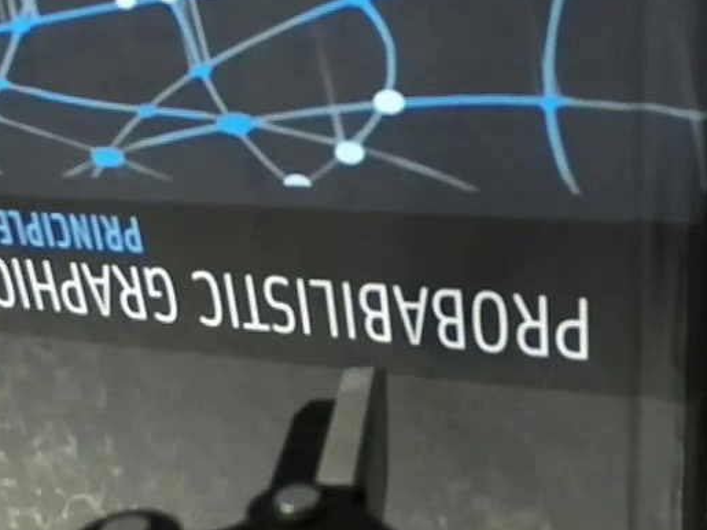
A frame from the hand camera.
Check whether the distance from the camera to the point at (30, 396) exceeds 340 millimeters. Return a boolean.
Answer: false
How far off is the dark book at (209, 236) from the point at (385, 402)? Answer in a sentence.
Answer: From the point at (385, 402) to the dark book at (209, 236) it is 46 millimeters.
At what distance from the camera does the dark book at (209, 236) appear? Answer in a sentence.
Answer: The distance between the camera and the dark book at (209, 236) comes out to 173 millimeters.
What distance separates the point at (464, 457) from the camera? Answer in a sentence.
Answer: In this image, the depth of the point at (464, 457) is roughly 168 millimeters.
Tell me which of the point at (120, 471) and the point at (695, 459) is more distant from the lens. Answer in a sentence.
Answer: Measured from the camera, the farther of the point at (120, 471) and the point at (695, 459) is the point at (120, 471).
